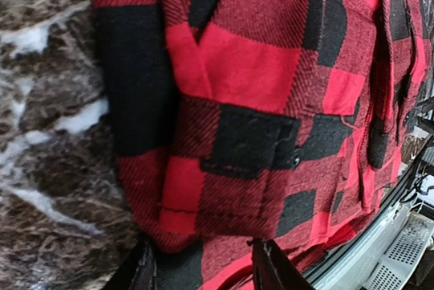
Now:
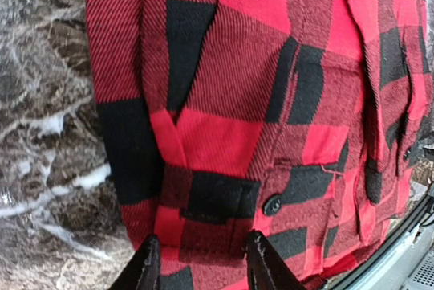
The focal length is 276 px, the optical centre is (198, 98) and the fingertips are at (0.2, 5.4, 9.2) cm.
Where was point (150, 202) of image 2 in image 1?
[158, 152]
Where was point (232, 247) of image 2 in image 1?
[263, 209]
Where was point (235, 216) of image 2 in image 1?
[270, 166]
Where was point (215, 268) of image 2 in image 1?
[227, 240]
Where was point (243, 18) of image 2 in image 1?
out of view
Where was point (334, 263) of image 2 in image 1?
[333, 234]
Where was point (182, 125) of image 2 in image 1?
[206, 47]
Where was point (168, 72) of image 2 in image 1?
out of view
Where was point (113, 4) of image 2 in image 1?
out of view
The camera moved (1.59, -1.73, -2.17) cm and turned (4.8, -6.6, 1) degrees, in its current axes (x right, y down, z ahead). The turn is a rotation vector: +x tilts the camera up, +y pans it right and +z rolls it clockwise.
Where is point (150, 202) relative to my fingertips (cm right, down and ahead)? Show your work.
Same point in image 1: (158, 152)
Lens distortion: small
Without the rotation = (158, 152) rotated by (-4.8, 6.6, -1) degrees = (191, 176)
Parallax in x = 191 - 150 = 41 px
Pixels from centre = 191 - 198 = -7 px
Depth = (focal length * move right - pixels from centre * move ahead) / parallax = (276 * 1.59 - (-7) * (-2.17)) / 41 = (438.84 - 15.19) / 41 = 423.65 / 41 = 10.3 cm
Right of the camera ~ -1.9 cm
Down from the camera ~ 4.1 cm
Offset = (right, down, depth) - fingertips = (-1.9, 4.1, 10.3) - (0.2, 5.4, 9.2) = (-2.1, -1.3, 1.1) cm
Is that point where the fingertips would close? maybe
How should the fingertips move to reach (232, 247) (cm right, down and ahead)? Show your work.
Same point in image 1: (263, 209)
Lens distortion: large, but it mostly cancels out here
Without the rotation = (263, 209) rotated by (-4.8, 6.6, -1) degrees = (303, 240)
Parallax in x = 303 - 232 = 71 px
Pixels from centre = 303 - 198 = 105 px
Depth = (focal length * move right - pixels from centre * move ahead) / parallax = (276 * 1.59 - 105 * (-2.17)) / 71 = (438.84 - (-227.85)) / 71 = 666.69 / 71 = 9.4 cm
Right of the camera ~ 1.3 cm
Down from the camera ~ 5.7 cm
Offset = (right, down, depth) - fingertips = (1.3, 5.7, 9.4) - (0.2, 5.4, 9.2) = (1.1, 0.3, 0.2) cm
Is that point where the fingertips would close? yes
